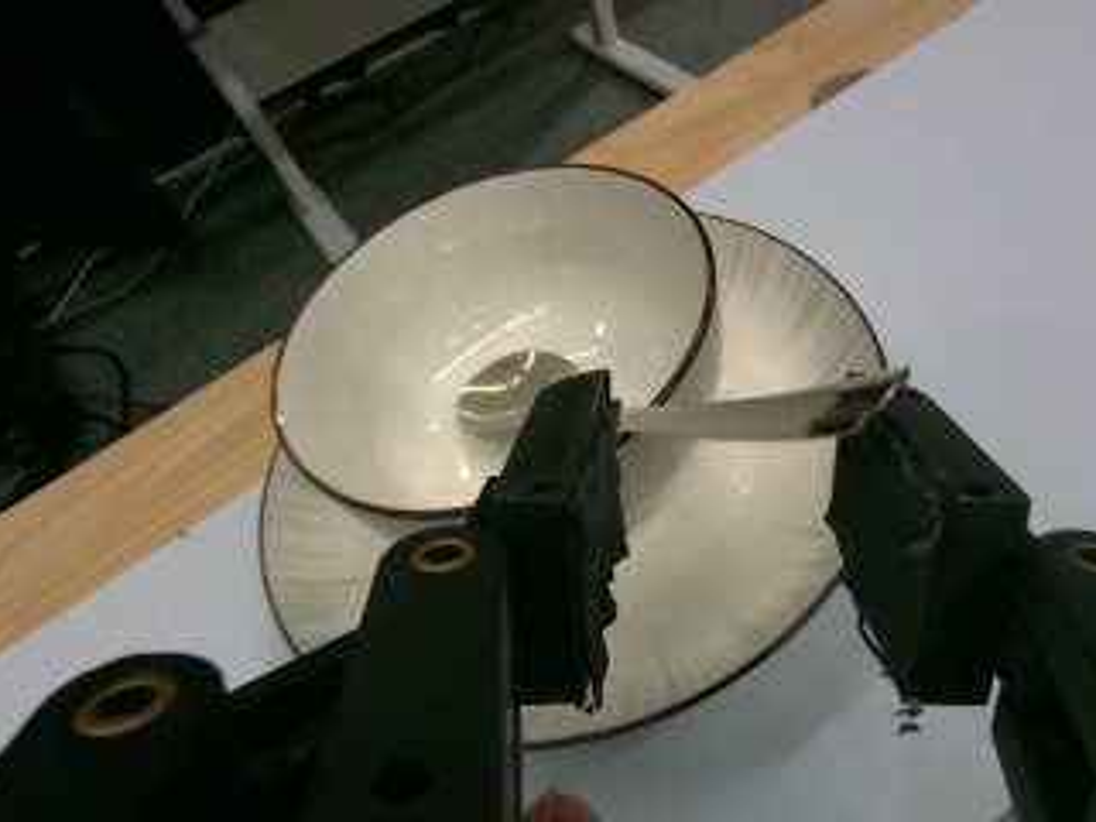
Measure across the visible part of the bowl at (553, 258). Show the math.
Physical size ≈ 11.2 cm
Edges: (281, 433), (704, 237)
Size in pixels = sqrt((704 - 281)^2 + (433 - 237)^2) = 466 px
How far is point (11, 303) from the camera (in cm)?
144.1
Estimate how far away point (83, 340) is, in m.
1.44
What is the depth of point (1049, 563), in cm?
6.9
